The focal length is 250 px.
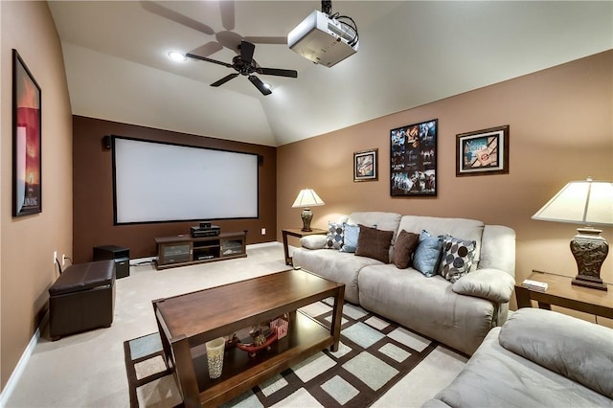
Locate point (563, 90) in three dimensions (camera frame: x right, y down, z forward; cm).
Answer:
(221, -98, 216)

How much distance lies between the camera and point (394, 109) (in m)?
3.39

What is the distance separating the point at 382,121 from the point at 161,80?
3332 mm

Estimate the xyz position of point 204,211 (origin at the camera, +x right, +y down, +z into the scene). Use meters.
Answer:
(-2.00, 0.14, 4.92)

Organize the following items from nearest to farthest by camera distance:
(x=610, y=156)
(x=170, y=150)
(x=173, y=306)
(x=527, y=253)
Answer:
(x=173, y=306)
(x=610, y=156)
(x=527, y=253)
(x=170, y=150)

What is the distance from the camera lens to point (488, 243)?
7.64ft

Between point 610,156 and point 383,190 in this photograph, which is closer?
point 610,156

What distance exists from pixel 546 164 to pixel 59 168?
508 cm

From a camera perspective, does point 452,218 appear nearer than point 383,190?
Yes

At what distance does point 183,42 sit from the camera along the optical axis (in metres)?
2.90

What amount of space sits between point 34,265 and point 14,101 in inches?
48.9

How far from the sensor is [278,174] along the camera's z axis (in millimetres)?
5895

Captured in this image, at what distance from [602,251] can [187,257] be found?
186 inches

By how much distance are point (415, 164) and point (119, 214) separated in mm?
4606

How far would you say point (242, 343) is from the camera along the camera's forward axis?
1755 millimetres

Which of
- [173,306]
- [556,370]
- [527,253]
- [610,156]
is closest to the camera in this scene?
[556,370]

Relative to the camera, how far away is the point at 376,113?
142 inches

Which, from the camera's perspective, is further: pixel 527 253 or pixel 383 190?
pixel 383 190

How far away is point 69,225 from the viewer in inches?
140

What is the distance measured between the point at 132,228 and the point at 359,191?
382cm

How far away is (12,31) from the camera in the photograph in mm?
1619

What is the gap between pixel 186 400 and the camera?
4.09 feet

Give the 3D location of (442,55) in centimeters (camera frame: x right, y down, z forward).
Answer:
(138, -151, 255)
